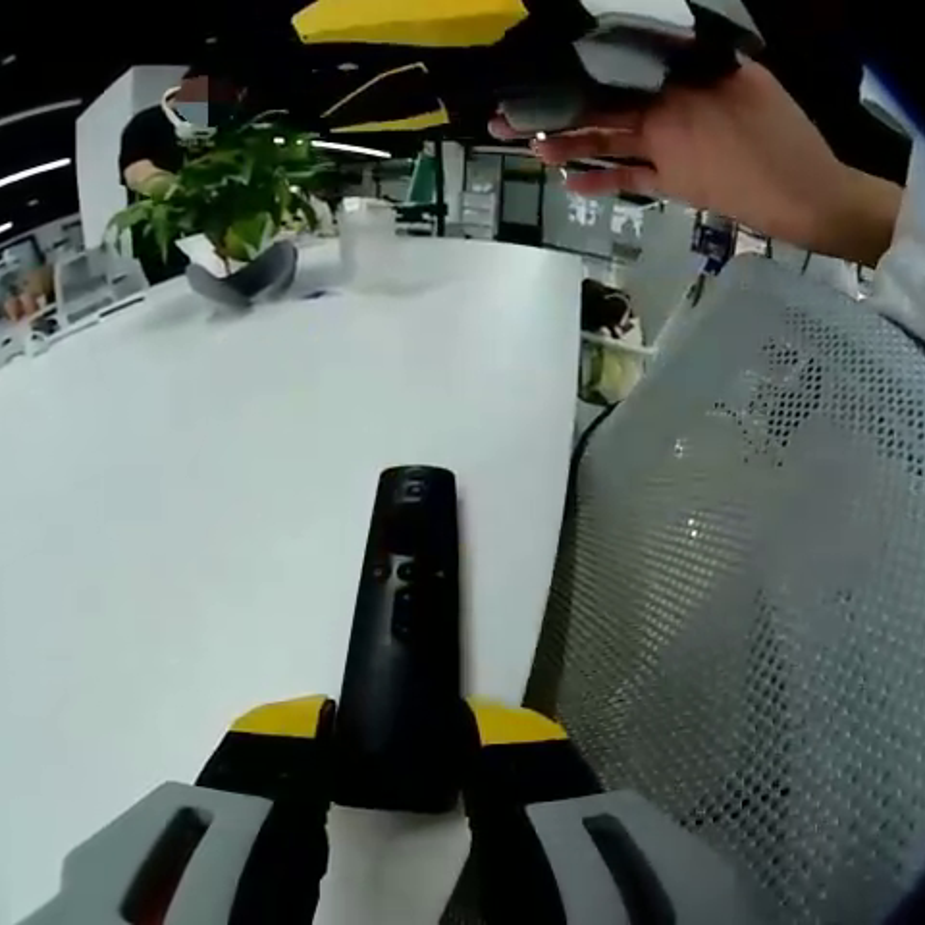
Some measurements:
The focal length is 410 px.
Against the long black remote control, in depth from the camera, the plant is farther.
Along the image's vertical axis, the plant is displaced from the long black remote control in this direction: up.
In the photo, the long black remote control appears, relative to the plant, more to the right.
